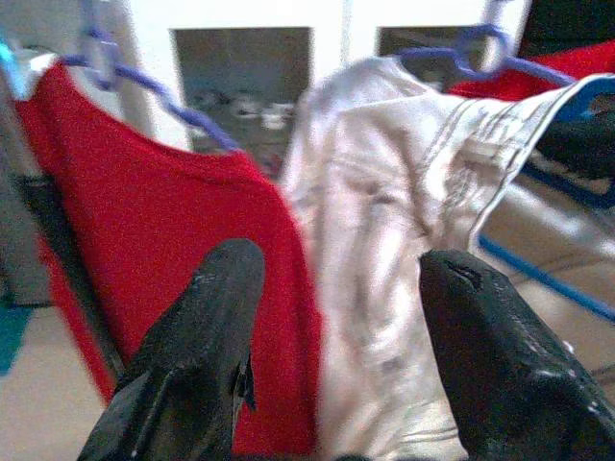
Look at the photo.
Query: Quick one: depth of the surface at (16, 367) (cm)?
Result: 94.2 cm
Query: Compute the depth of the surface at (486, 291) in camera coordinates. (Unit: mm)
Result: 72 mm
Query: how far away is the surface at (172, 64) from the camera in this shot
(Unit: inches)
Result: 25.3 in
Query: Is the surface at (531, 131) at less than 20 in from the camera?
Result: yes
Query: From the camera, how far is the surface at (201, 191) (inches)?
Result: 9.8 in
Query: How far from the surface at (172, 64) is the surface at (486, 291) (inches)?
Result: 27.1 in
